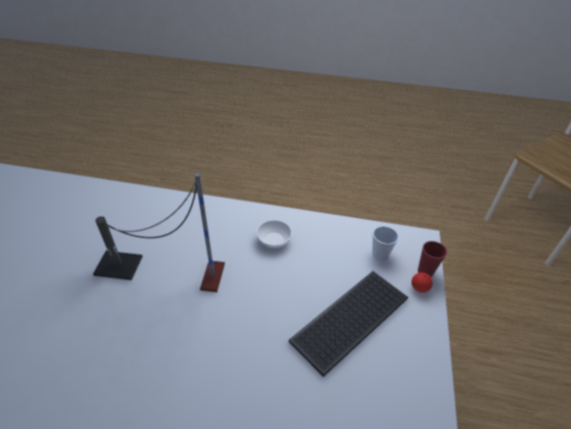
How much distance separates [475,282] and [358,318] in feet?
4.05

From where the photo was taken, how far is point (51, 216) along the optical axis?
4.711 feet

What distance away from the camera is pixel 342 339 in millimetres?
1111

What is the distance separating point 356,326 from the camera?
1.14 metres

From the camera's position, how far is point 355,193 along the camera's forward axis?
8.562 feet

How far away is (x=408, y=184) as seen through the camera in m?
2.69

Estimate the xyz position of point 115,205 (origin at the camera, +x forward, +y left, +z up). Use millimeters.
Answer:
(1486, 624, 32)

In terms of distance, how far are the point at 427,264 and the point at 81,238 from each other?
1118 millimetres

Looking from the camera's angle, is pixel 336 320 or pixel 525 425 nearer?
pixel 336 320

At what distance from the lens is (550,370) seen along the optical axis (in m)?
1.81

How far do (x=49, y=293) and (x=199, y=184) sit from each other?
621mm

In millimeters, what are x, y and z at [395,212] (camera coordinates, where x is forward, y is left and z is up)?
(2493, -650, 13)

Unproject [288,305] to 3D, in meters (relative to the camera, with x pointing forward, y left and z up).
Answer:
(1.201, -0.008, -0.265)

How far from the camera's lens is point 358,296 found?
1.21 meters

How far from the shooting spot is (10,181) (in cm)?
157.2

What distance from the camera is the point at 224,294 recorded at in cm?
122.1

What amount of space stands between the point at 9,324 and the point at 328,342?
2.934ft

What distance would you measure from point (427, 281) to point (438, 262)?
6.6 centimetres

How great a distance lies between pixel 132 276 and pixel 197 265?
0.20 metres
